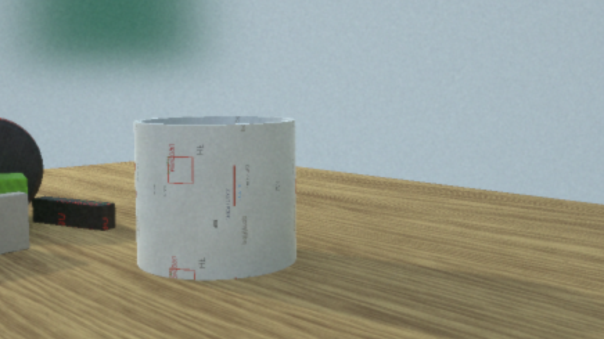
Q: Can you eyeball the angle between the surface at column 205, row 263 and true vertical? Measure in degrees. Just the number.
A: 0
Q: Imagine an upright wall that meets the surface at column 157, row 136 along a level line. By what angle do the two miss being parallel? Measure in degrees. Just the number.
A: 0
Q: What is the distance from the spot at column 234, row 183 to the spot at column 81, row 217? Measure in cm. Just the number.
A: 20
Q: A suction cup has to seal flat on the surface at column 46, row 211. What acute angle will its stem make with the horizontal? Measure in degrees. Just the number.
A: 0
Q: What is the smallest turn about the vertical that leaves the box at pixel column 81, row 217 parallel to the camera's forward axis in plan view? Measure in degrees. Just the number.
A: 61
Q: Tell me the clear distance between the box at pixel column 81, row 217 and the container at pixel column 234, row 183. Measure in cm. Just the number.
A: 8
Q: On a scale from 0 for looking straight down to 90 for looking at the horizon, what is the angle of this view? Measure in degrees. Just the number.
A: 83
